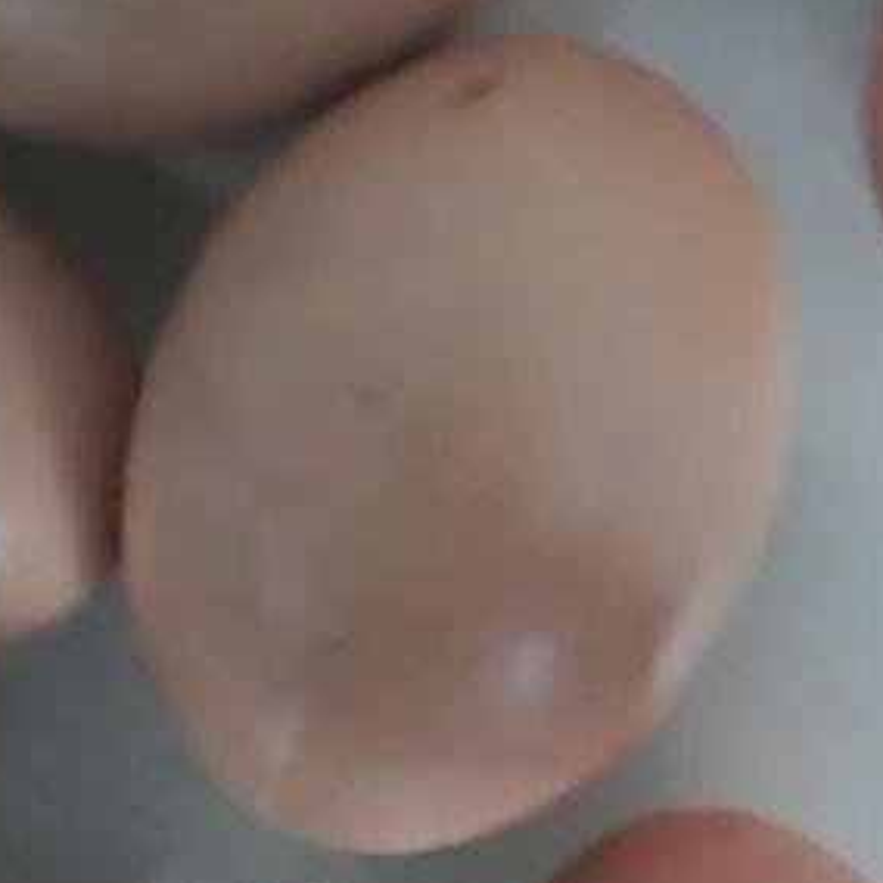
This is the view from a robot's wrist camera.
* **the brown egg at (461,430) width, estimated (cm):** 4.1
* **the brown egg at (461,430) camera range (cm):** 9.0
